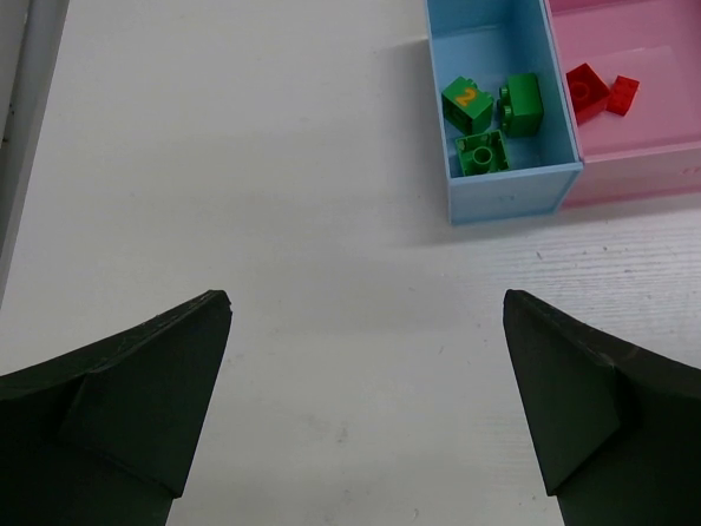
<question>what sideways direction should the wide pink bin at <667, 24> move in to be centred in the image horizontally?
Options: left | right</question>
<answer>left</answer>
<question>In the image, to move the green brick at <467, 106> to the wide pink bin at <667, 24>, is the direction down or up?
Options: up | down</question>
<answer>up</answer>
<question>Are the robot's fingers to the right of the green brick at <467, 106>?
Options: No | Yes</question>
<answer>No</answer>
